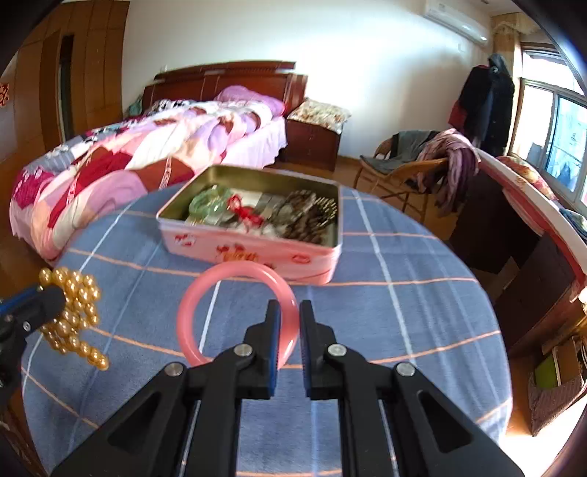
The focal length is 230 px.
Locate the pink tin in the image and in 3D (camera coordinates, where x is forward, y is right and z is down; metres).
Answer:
[257, 253], at (0.214, -0.028, 0.003)

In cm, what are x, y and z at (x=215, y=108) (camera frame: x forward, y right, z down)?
(147.1, -56.2, -113.4)

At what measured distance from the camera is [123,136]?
0.70 metres

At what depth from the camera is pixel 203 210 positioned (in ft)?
0.85

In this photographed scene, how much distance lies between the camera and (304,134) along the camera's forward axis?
1871 mm

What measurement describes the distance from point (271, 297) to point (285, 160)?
81.99 inches

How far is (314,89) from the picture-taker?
1866 millimetres

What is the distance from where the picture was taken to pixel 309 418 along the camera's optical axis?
0.13m

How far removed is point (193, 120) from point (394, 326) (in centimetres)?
104.2

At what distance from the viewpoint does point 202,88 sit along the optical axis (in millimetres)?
1843

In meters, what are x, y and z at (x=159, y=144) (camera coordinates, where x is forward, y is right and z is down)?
(0.692, -0.488, -0.407)

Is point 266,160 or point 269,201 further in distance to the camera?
point 266,160

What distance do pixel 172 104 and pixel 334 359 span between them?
7.978ft

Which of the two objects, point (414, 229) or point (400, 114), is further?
point (400, 114)

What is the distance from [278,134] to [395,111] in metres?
1.31

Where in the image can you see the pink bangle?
(202, 288)

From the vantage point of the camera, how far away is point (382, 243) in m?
0.28

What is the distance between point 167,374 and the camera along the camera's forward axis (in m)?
0.06

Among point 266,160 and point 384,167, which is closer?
point 384,167
